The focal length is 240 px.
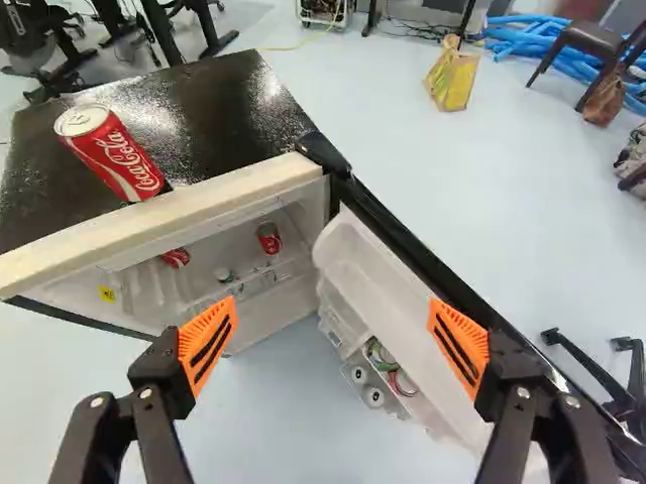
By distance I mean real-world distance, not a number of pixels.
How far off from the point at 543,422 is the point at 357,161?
155.3 cm

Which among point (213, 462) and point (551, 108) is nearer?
point (213, 462)

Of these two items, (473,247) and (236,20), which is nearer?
(473,247)

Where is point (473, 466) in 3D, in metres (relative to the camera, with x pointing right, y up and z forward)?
(0.496, -0.749, 0.825)

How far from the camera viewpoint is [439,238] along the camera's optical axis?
1268 millimetres

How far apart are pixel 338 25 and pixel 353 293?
301.5 cm

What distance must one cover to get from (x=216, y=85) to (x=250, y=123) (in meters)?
0.141

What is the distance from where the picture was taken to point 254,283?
31.13 inches

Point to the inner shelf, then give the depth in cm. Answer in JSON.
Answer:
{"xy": [242, 252], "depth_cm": 74.7}

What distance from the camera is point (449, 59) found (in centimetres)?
167.4

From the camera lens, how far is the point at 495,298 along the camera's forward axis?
1117mm

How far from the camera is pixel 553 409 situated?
100 mm

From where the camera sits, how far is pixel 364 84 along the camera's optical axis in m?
1.952

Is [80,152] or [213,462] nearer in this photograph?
[80,152]

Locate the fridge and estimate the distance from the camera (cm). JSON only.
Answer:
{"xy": [232, 106], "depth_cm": 42.4}

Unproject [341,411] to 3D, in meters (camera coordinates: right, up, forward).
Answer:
(0.034, -0.588, 0.888)

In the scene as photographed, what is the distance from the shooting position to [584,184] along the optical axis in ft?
4.888

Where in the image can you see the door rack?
(406,382)

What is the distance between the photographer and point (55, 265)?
272 millimetres

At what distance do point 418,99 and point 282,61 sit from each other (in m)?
1.228
